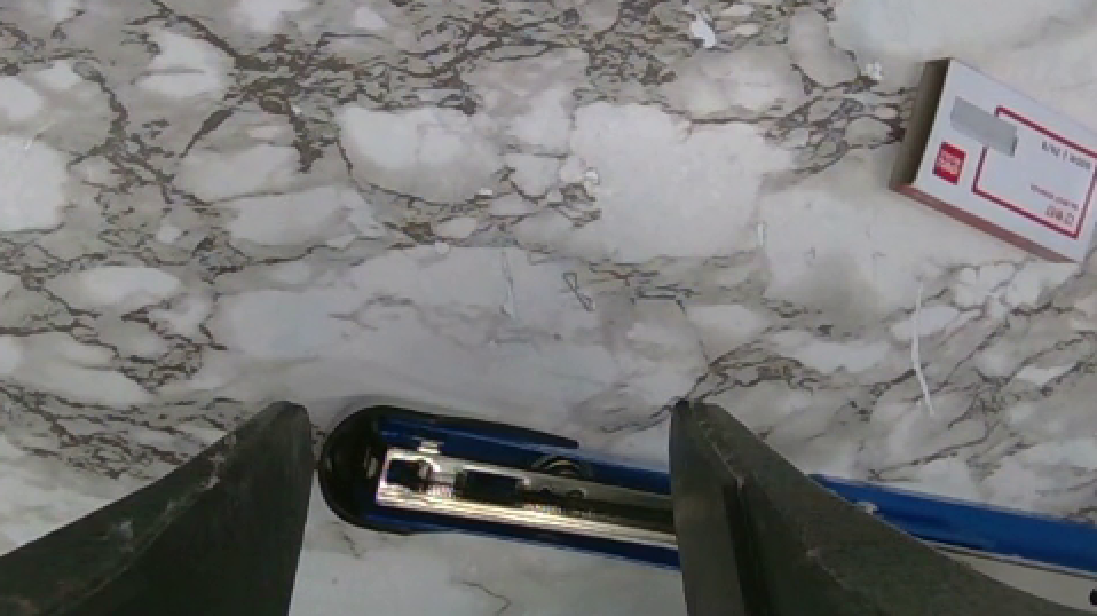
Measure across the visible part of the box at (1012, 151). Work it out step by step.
True span ≈ 4.1 cm
Edges: (978, 226), (1035, 101)
Span in the image = √((1035 − 978)² + (226 − 101)²) = 137 px
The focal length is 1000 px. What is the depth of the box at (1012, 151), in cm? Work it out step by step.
Depth = focal length × true span / span in the image = 1000 × 4.1 / 137 = 29.9 cm
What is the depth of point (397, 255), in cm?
24.2
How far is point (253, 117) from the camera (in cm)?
22.9
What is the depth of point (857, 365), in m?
0.288
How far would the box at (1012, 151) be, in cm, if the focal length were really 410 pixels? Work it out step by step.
Depth = focal length × true span / span in the image = 410 × 4.1 / 137 = 12.3 cm
